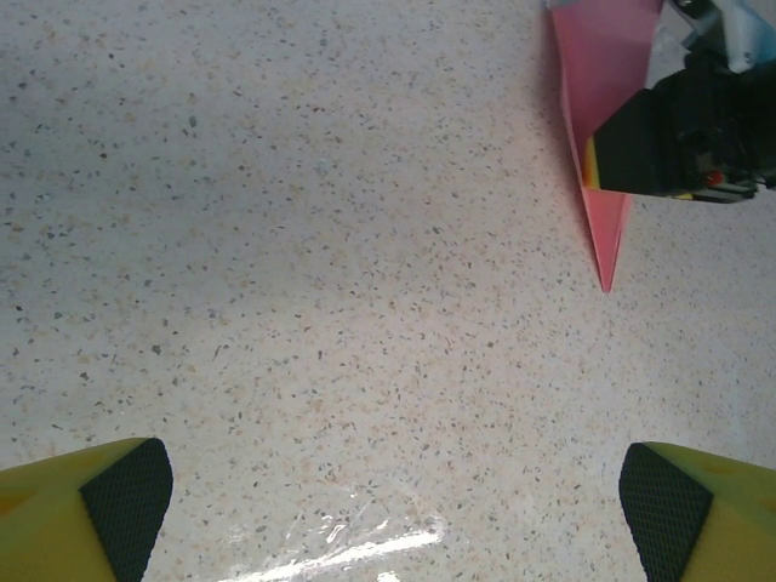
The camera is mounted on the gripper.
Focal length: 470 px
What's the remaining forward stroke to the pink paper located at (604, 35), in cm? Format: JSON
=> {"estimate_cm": 30.0}
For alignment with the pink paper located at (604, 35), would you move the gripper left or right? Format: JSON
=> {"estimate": "right"}
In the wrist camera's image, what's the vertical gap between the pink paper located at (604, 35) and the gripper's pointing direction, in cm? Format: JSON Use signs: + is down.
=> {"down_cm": -8.3}
